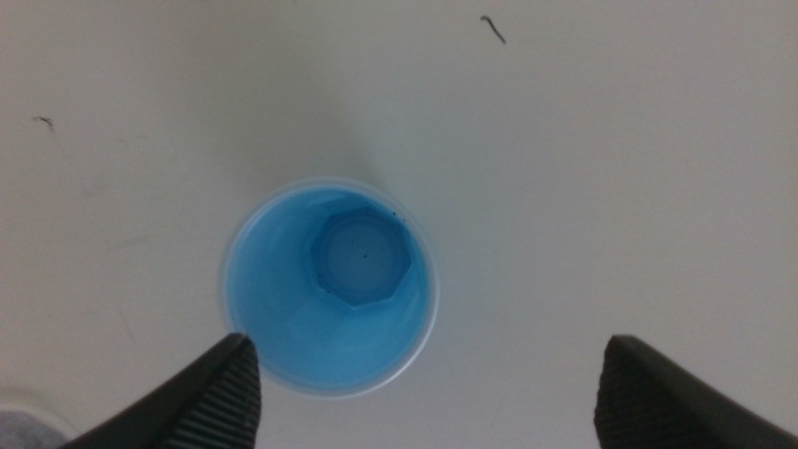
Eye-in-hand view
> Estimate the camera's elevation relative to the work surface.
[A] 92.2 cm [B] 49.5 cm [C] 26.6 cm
C
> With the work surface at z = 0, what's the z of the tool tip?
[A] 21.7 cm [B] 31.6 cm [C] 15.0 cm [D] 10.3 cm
C
